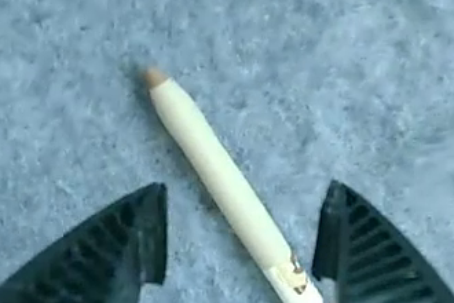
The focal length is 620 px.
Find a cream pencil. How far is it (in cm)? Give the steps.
Pixel: (223, 171)
Opposite edges: (228, 221), (259, 200)
Size in the image = sqrt((259 - 228)**2 + (221 - 200)**2) = 37 px
Actual size ~ 1.1 cm
Depth = focal length * actual size / size in the image = 620 * 1.1 / 37 = 18.4 cm
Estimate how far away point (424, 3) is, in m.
0.176
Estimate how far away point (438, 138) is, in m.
0.180
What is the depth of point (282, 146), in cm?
17.9
